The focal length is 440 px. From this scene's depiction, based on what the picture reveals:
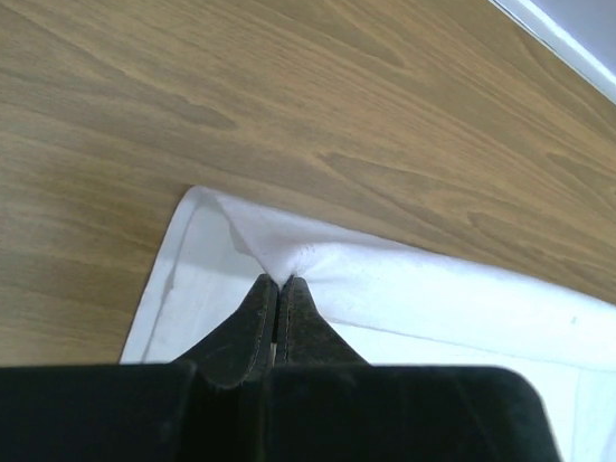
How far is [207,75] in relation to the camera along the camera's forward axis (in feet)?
0.706

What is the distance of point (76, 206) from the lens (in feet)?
0.634

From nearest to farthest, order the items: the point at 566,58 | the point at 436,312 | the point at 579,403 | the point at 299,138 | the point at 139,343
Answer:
the point at 139,343
the point at 299,138
the point at 436,312
the point at 566,58
the point at 579,403

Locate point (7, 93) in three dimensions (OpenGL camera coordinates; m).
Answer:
(-0.125, 0.057, -0.179)

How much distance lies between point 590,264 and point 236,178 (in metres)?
0.316

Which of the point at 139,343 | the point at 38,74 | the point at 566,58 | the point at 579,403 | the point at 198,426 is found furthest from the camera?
the point at 579,403

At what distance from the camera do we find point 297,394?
0.032 m

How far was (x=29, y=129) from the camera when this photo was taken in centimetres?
18.3

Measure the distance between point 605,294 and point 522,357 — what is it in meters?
0.108

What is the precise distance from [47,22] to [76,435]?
0.208 metres

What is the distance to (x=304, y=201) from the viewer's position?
0.244 m

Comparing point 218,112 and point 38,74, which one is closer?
point 38,74

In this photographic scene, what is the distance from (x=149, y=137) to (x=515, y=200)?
0.841 ft

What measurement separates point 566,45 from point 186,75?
0.973 feet

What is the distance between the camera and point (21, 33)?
7.07 inches

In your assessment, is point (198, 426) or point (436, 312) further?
point (436, 312)

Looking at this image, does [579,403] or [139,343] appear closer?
[139,343]

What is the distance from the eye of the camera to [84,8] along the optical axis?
0.621 feet

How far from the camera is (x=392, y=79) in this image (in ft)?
0.870

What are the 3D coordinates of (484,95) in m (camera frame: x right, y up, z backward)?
(0.121, 0.092, -0.300)

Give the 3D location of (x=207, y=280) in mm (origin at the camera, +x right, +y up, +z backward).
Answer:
(-51, -25, -222)

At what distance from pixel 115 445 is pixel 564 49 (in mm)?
403

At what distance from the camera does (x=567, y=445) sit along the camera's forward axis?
373 mm
